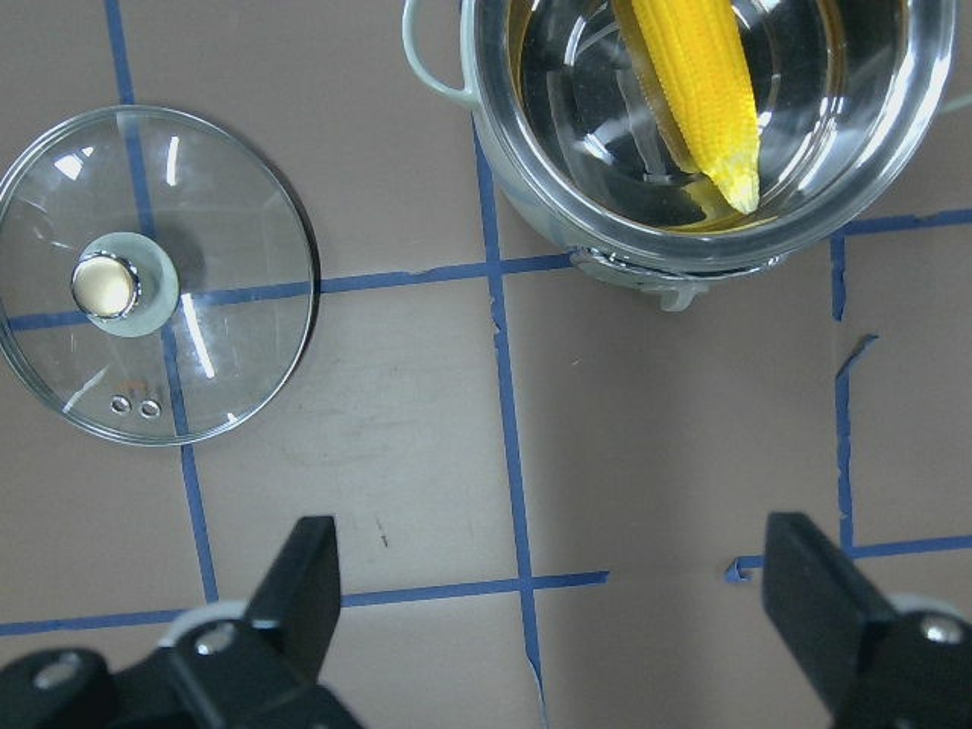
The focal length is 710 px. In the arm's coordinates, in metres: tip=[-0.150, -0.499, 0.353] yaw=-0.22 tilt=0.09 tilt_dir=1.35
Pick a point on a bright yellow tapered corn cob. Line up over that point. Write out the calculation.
Bright yellow tapered corn cob: at (693, 41)
Where the gripper would land: (526, 359)
Gap right in the picture: about 0.092 m
Gap up in the picture: about 0.185 m
Picture right, in the arm's axes = (cos(yaw), sin(yaw)) = (cos(-0.22), sin(-0.22)) = (0.976, -0.218)
Picture up, in the arm's axes = (-sin(yaw), cos(yaw)) = (0.218, 0.976)
Move = gap right * picture right + gap up * picture up = 0.092 * (0.976, -0.218) + 0.185 * (0.218, 0.976) = (0.130, 0.161) m
Target = tip + move = (-0.150, -0.499) + (0.130, 0.161) = (-0.020, -0.338) m
Length of the move = sqrt(0.130^2 + 0.161^2) = 0.207 m
Lined up already (within 0.02 m)? 0.207 >= 0.02, so no
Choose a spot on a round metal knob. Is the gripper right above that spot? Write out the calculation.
Round metal knob: at (107, 289)
Where the gripper would land: (526, 359)
Gap right in the picture: about -0.260 m
Gap up in the picture: about 0.055 m
Picture right, in the arm's axes = (cos(yaw), sin(yaw)) = (cos(-0.22), sin(-0.22)) = (0.976, -0.218)
Picture up, in the arm's axes = (-sin(yaw), cos(yaw)) = (0.218, 0.976)
Move = gap right * picture right + gap up * picture up = -0.260 * (0.976, -0.218) + 0.055 * (0.218, 0.976) = (-0.242, 0.110) m
Target = tip + move = (-0.150, -0.499) + (-0.242, 0.110) = (-0.392, -0.389) m
Length of the move = sqrt((-0.242)^2 + 0.110^2) = 0.266 m
Lined up (within 0.02 m)? 0.266 >= 0.02, so no
